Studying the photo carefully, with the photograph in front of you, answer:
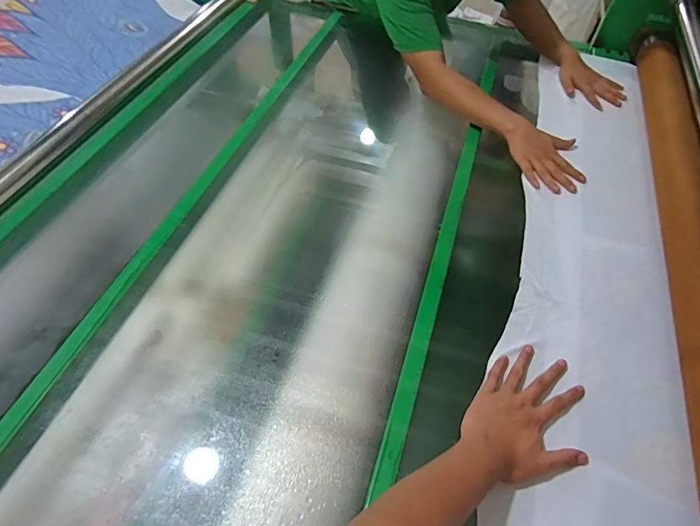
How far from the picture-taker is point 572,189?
2.878ft

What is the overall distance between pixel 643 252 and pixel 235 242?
926 millimetres

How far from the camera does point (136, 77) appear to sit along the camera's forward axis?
1.11 meters

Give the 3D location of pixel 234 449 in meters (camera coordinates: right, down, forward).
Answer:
(-0.143, 0.237, 0.606)

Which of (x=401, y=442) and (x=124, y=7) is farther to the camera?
(x=124, y=7)

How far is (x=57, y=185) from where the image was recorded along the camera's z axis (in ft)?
2.95

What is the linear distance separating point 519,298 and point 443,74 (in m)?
0.57

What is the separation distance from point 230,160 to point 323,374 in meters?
0.47

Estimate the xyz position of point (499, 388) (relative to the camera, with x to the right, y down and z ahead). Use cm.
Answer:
(20.8, 17.4, 62.4)

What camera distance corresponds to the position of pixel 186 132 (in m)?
1.47

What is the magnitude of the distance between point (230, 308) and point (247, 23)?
80.8 centimetres

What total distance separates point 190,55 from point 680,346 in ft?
4.00

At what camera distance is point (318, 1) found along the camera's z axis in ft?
4.45

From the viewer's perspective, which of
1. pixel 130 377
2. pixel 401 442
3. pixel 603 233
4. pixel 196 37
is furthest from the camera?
pixel 196 37

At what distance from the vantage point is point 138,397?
934mm

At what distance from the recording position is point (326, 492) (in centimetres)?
57.7

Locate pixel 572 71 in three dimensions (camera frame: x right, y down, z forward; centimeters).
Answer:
(55.4, -47.5, 109.8)

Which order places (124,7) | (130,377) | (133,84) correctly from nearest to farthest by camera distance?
1. (130,377)
2. (133,84)
3. (124,7)

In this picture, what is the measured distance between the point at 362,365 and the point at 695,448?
0.58 meters

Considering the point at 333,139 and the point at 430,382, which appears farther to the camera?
the point at 333,139

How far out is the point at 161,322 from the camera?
3.178 feet

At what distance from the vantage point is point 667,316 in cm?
68.8

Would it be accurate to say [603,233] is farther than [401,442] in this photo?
Yes
